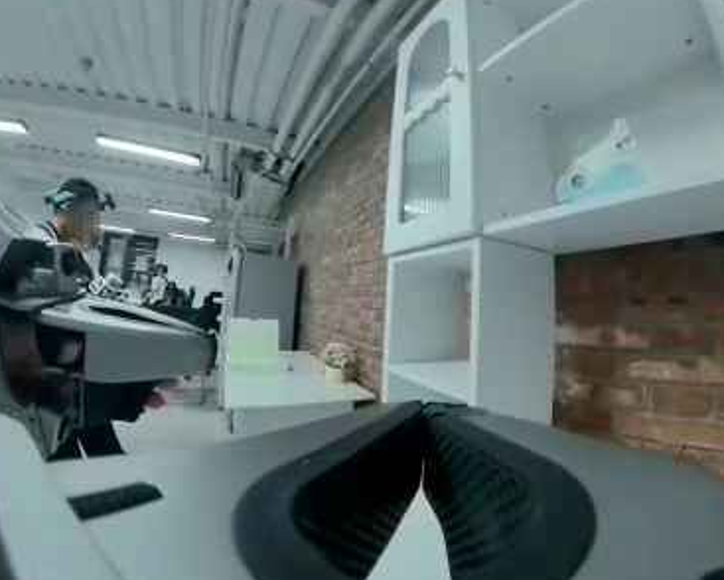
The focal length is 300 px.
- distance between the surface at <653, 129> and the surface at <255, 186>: 3.9 meters
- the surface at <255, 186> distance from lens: 3.6 meters
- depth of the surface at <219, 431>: 2.3 meters
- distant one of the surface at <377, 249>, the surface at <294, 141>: the surface at <294, 141>
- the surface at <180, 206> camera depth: 4.4 meters
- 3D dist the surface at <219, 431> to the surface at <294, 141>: 2.5 meters
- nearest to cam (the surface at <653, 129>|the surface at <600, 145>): the surface at <600, 145>
